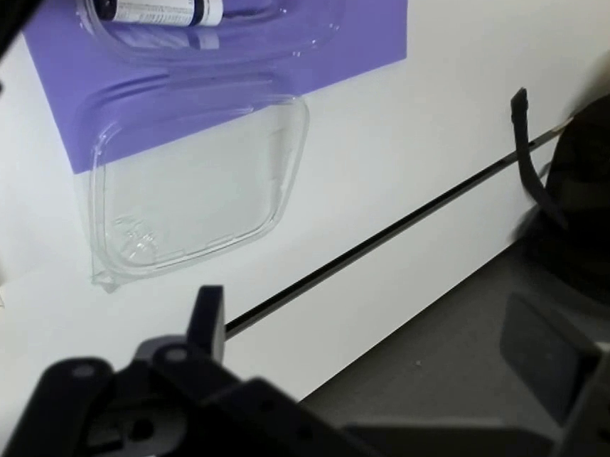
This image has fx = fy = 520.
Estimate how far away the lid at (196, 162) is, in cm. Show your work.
True size ≈ 14.6 cm
Opposite edges: (187, 78), (208, 257)
Size in pixels = √((208 - 187)² + (257 - 78)²) = 180 px
Depth = focal length × true size / size in pixels = 520 × 14.6 / 180 = 42.2 cm
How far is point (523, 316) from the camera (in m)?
0.148
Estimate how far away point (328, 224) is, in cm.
52.2
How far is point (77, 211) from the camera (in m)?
0.352
